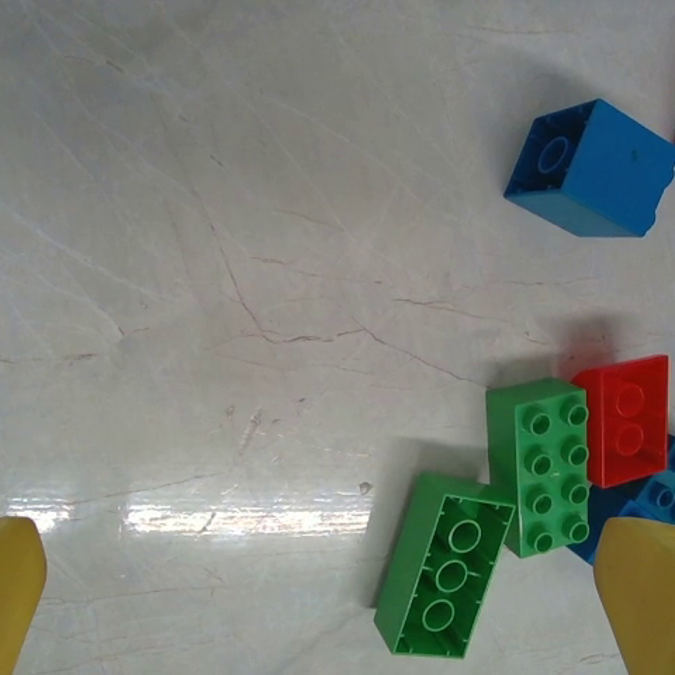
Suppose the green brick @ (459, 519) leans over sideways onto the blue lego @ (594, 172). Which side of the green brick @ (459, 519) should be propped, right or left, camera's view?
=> right
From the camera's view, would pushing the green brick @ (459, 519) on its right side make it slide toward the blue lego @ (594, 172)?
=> no
